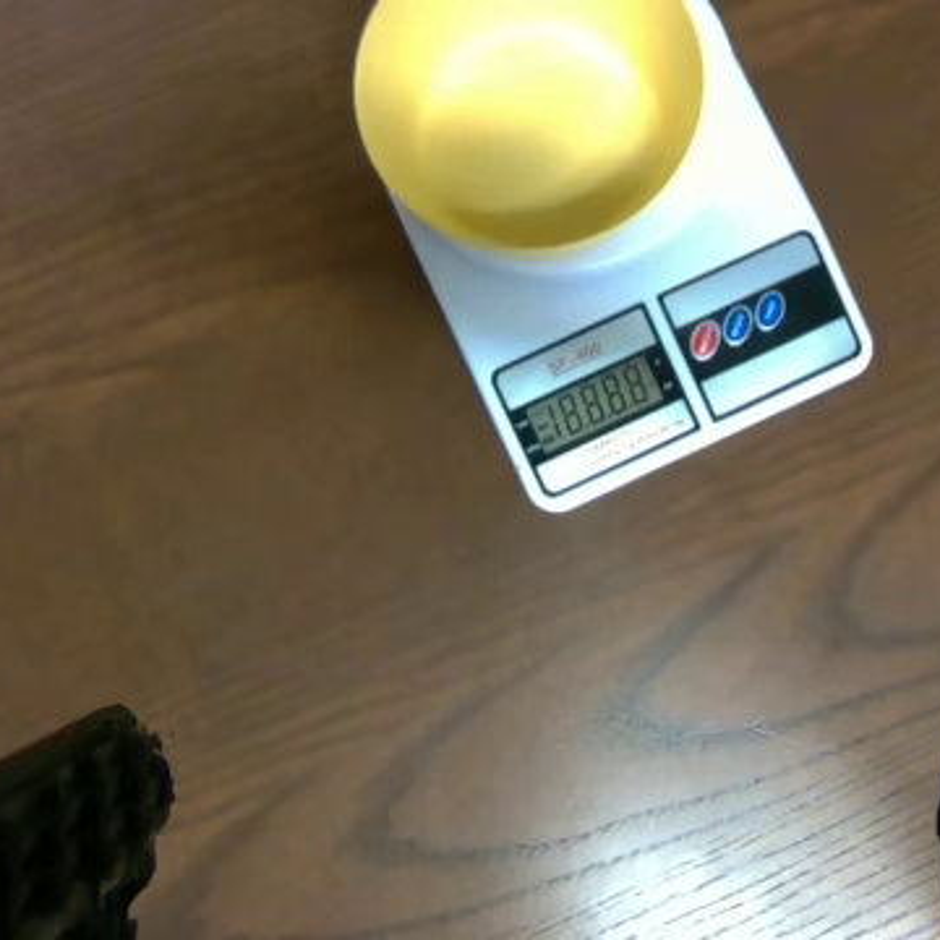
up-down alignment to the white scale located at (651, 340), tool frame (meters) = down: 0.030
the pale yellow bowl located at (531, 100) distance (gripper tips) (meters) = 0.287
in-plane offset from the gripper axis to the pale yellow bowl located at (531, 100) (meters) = left: 0.012 / up: 0.057
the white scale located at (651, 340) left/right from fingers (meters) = right: 0.036
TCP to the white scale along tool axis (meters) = 0.255
